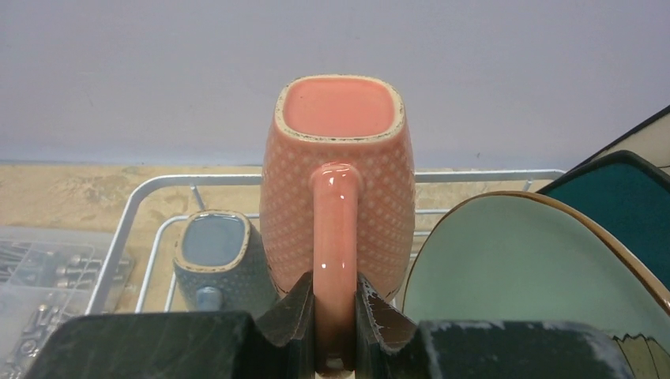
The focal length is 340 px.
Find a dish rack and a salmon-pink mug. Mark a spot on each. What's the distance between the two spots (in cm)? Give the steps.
Dish rack: at (503, 175), depth ≈ 25.0 cm
Salmon-pink mug: at (338, 165), depth ≈ 11.7 cm
Gap across the image ≈ 12.0 cm
Depth gap = 25.0 − 11.7 = 13.3 cm
Distance = √(gap across the image² + depth gap²) = √(12.0² + 13.3²) = 17.9 cm
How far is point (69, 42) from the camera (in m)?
0.28
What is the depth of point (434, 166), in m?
0.40
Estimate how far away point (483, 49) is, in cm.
29.1
